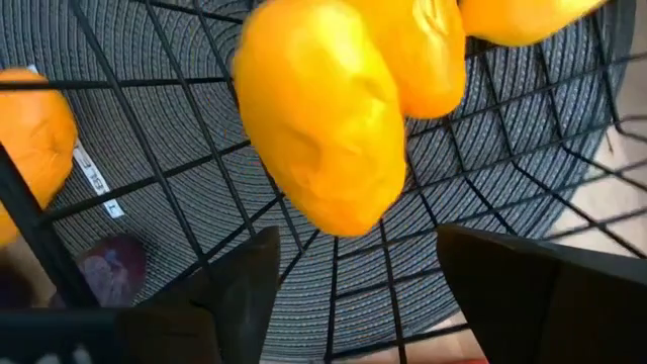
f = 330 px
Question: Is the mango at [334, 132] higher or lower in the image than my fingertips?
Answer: Higher.

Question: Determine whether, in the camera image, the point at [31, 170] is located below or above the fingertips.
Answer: Above.

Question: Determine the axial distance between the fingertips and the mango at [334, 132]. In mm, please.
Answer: 7 millimetres.

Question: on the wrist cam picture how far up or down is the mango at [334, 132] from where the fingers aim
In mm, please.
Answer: Up: 34 millimetres.

